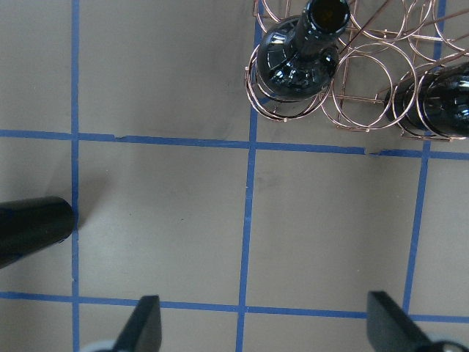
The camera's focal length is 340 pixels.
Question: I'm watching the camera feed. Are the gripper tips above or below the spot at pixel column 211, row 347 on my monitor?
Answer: Above.

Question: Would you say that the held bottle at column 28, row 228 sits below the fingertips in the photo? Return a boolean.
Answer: False.

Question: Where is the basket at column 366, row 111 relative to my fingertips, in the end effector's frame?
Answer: Right by 16.2 cm / up by 11.1 cm / forward by 31.4 cm.

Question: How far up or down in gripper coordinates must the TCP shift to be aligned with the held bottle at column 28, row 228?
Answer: Down by 2.5 cm.

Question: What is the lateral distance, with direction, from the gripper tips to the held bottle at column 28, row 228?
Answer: Left by 24.3 cm.

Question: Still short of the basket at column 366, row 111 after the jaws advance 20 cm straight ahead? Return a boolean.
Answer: True

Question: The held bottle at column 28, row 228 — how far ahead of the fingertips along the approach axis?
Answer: 21.6 cm.

